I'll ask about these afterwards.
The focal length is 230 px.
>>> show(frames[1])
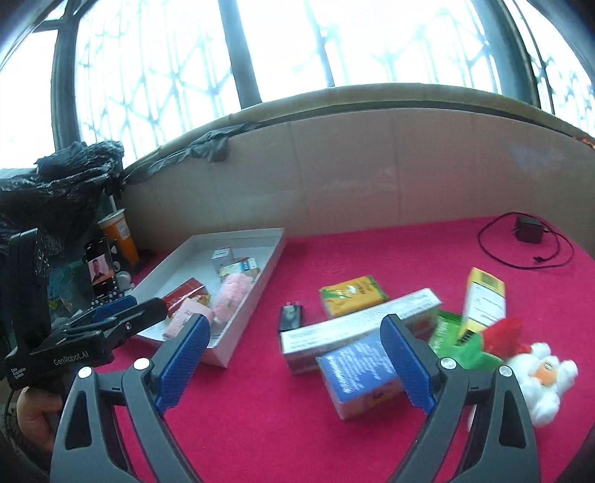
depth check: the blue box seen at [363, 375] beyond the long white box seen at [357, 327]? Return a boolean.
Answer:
False
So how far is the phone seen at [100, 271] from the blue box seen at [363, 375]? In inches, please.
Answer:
21
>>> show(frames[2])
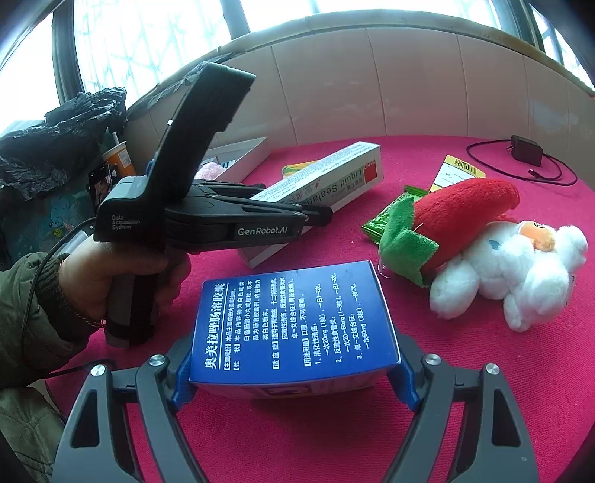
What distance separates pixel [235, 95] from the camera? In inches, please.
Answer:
4
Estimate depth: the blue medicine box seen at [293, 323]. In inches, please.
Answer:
3
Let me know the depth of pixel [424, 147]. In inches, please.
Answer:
13
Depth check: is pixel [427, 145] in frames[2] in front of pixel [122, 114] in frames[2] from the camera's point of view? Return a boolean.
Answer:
True
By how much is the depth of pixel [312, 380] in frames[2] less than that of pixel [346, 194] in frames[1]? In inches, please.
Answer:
15
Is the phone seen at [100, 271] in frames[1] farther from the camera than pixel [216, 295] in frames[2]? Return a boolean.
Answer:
True
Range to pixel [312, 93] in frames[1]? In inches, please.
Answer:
15
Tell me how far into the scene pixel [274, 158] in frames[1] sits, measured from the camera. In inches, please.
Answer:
17
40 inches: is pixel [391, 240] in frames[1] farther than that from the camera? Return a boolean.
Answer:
False
